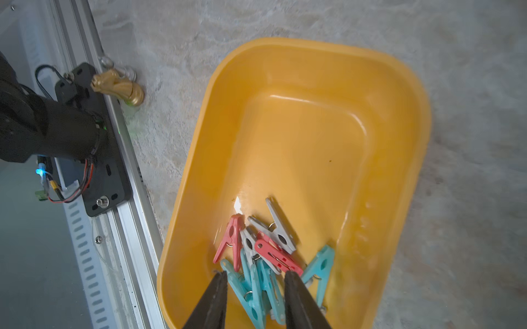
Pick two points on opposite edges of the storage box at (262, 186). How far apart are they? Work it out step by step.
Real size ~ 16.8 cm
Opposite edges: (185, 166), (403, 225)
Apparent size = sqrt((403 - 185)**2 + (225 - 166)**2) = 226 px
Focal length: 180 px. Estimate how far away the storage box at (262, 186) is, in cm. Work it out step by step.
Distance from the camera = focal length * real size / apparent size = 180 * 16.8 / 226 = 13.4 cm
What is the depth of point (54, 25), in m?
0.309
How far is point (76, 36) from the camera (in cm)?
29.5
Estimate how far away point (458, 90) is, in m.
0.173
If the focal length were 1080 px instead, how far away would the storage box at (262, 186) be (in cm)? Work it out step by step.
Distance from the camera = focal length * real size / apparent size = 1080 * 16.8 / 226 = 80.3 cm
